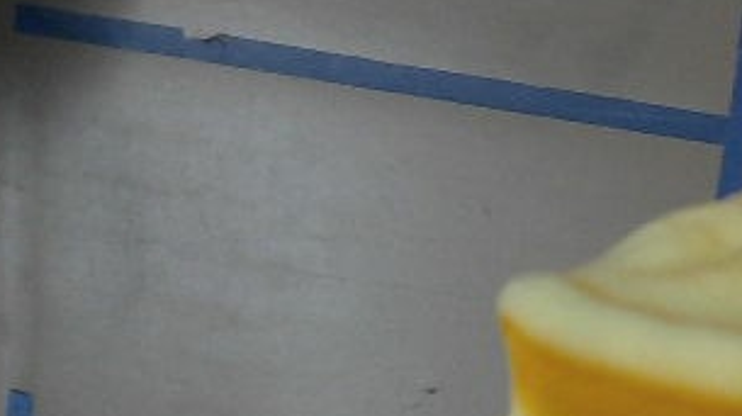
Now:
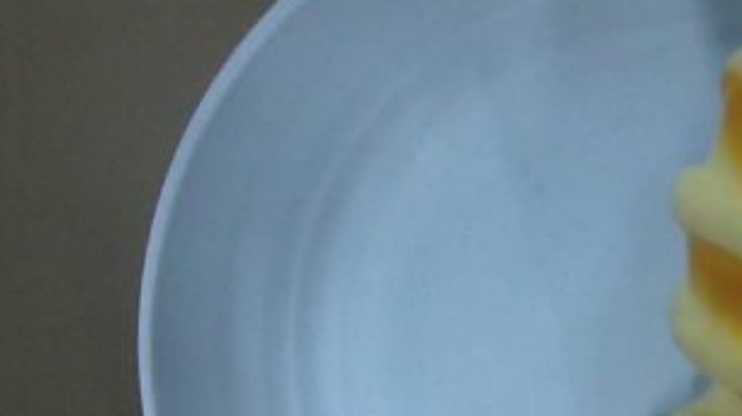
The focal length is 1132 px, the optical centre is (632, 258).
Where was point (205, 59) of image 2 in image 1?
out of view
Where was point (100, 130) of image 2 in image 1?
out of view
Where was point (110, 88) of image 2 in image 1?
out of view
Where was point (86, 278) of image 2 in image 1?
out of view
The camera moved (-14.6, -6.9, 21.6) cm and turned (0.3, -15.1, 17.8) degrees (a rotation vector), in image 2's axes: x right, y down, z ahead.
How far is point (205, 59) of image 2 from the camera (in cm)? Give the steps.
Match in image 1: out of view, so can't triangulate
Estimated depth ≈ 22.0 cm
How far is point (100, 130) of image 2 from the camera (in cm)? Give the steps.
Match in image 1: out of view, so can't triangulate
Estimated depth ≈ 23.1 cm
